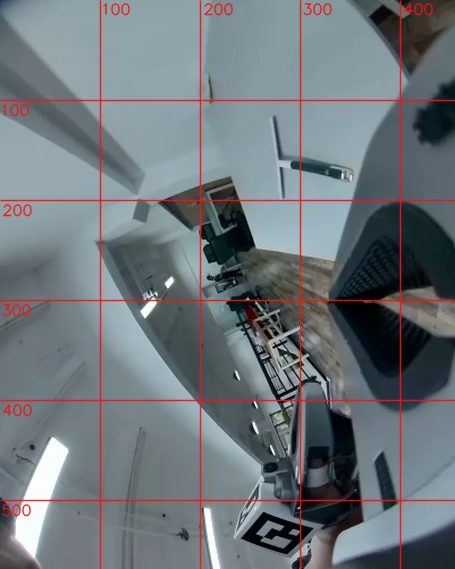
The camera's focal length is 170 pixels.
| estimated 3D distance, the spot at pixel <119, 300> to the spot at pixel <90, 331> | 64 cm |
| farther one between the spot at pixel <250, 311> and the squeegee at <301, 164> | the spot at pixel <250, 311> |
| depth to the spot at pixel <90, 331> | 187 cm |
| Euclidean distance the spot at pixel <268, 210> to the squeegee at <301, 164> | 36 cm |
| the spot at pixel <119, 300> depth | 184 cm |
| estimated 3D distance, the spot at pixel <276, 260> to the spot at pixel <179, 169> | 211 cm |
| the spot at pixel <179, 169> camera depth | 151 cm |
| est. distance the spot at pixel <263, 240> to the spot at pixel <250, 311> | 407 cm |
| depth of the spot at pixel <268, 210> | 69 cm |
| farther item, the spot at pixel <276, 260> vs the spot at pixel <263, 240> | the spot at pixel <276, 260> |
